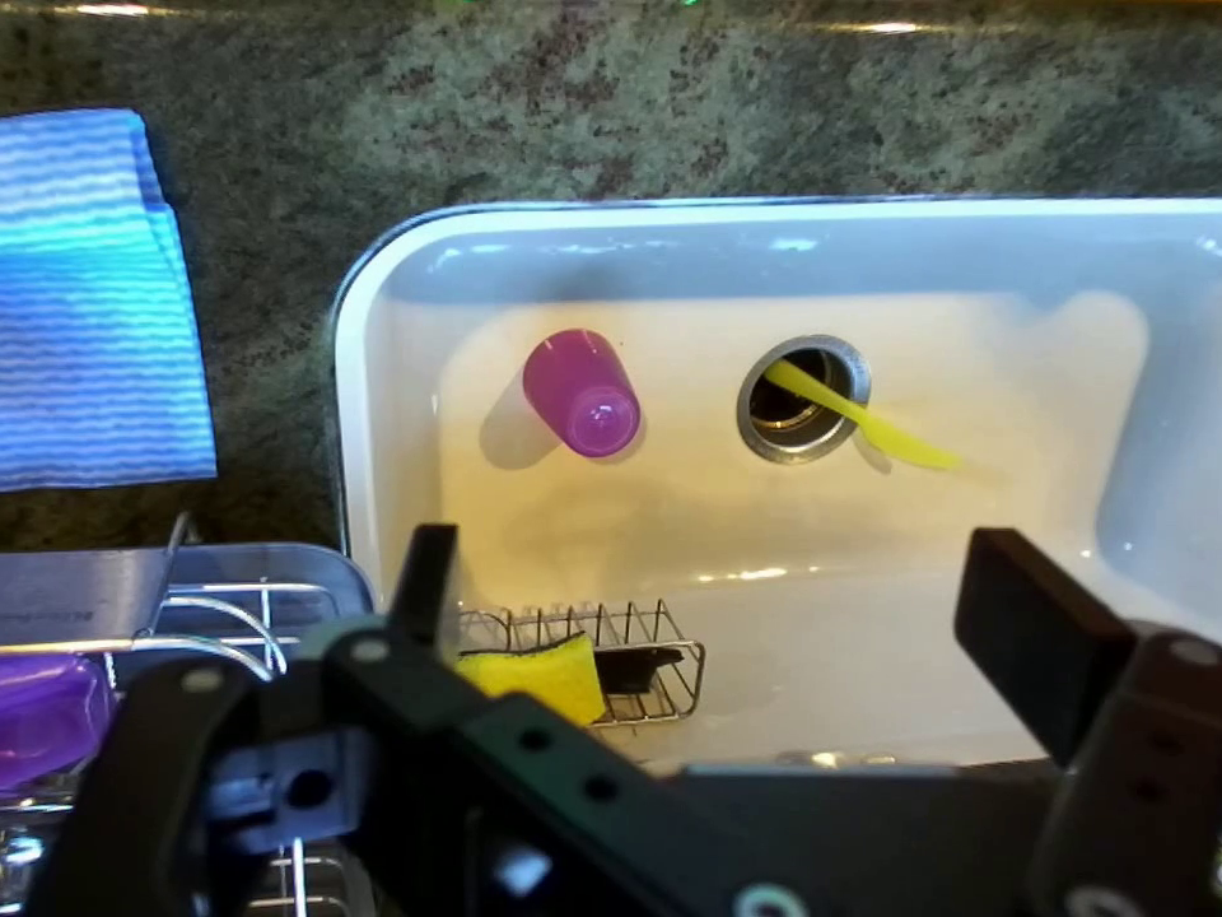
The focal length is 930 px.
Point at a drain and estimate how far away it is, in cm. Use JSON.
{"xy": [778, 428], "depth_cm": 77.5}
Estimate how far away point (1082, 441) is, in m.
0.813
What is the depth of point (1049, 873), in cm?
7.2
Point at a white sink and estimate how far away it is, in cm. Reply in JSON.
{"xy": [703, 510], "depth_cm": 78.6}
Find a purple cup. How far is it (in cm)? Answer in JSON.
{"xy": [575, 382], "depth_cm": 64.0}
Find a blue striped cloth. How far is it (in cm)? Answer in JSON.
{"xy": [4, 343], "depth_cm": 41.8}
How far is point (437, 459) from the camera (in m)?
0.717
